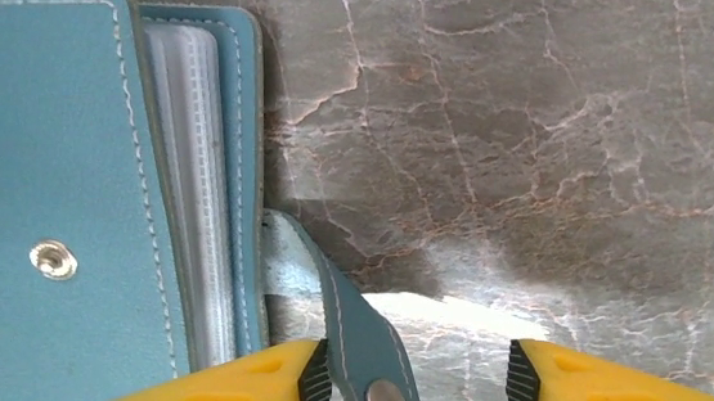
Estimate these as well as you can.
Query: Quick check: is the hand left or right of the card holder at (112, 312) in the frame?
Result: right
Query: To bring the card holder at (112, 312) to the strap at (369, 366), should the robot move it toward the left or the right side of the image?
Result: right
